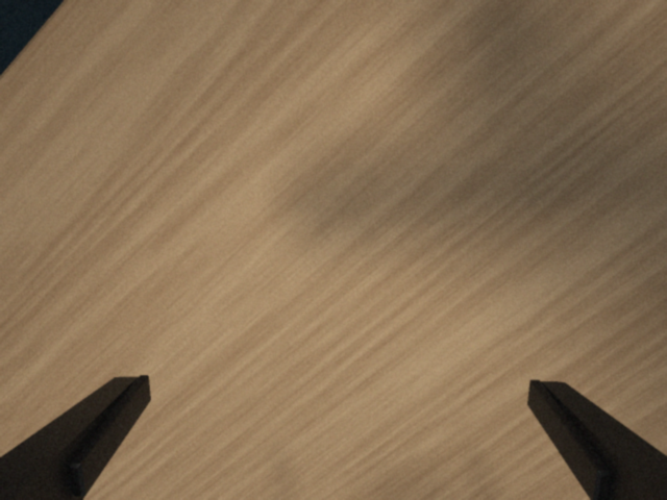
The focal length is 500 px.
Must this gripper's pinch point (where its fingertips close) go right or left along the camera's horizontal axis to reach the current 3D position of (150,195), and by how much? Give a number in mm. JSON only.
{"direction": "left", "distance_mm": 84}

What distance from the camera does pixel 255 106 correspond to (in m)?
0.212

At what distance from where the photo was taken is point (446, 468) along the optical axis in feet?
0.877

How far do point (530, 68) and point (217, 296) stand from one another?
172 mm

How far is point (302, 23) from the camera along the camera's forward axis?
20.2 cm

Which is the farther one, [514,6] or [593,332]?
[593,332]

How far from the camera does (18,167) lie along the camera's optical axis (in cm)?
22.1

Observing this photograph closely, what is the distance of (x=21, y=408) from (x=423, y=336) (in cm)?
21.2

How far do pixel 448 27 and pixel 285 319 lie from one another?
14.8cm

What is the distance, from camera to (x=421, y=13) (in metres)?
0.201

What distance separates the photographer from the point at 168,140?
8.54 inches

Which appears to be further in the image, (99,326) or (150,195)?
(99,326)

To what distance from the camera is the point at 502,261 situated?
232 mm

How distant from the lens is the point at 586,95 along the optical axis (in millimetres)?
209

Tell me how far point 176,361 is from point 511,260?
0.171 meters

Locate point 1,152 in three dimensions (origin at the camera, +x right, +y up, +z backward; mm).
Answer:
(-147, 43, -219)

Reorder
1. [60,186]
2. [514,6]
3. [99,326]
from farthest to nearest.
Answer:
[99,326]
[60,186]
[514,6]

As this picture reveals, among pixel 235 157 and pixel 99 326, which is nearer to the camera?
pixel 235 157

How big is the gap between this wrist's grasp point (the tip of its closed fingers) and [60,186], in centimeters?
17.8

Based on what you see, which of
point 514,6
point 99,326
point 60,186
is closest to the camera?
point 514,6

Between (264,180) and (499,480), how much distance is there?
20.3 cm

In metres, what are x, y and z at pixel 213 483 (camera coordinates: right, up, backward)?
(-0.066, -0.128, -0.272)

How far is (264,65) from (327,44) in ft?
0.091

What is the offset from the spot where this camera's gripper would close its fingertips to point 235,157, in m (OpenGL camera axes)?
(-0.045, 0.072, -0.108)

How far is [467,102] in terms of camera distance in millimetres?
211

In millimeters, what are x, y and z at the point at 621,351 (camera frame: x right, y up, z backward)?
(142, -50, -245)
